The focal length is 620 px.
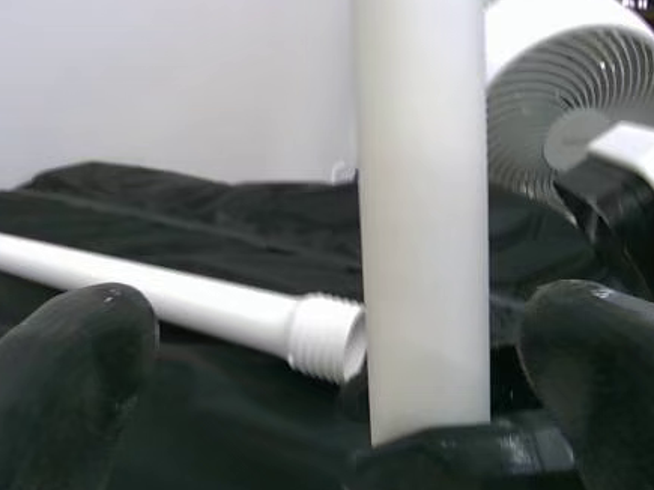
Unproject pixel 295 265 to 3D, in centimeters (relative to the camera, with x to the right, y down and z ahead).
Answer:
(-2.5, 1.6, 48.0)

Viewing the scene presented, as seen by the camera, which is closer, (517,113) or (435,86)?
(435,86)

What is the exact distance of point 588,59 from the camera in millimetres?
579

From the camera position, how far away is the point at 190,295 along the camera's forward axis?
1.217 ft

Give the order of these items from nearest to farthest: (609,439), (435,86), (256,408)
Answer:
(609,439) < (435,86) < (256,408)

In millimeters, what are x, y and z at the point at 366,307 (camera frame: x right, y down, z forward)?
(12, 20, 193)

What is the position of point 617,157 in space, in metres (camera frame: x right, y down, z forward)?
(0.081, -0.025, 0.176)

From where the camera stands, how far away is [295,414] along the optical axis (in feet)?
1.042

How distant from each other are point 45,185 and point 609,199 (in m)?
0.555

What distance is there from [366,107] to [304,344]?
0.657ft

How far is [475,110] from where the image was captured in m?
0.164

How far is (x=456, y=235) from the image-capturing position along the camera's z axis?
0.576ft

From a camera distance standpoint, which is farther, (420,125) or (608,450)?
(420,125)

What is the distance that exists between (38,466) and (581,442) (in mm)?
69

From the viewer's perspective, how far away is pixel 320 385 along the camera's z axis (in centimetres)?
34.2

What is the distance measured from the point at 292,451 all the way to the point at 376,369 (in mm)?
122

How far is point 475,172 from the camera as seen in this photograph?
0.171 meters

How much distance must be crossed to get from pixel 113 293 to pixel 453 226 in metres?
0.109

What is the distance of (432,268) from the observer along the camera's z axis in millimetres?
177

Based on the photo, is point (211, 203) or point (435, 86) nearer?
point (435, 86)

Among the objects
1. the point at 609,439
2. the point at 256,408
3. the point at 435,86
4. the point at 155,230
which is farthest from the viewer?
the point at 155,230

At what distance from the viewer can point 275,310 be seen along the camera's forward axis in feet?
1.163

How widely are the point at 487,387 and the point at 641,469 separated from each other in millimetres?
120
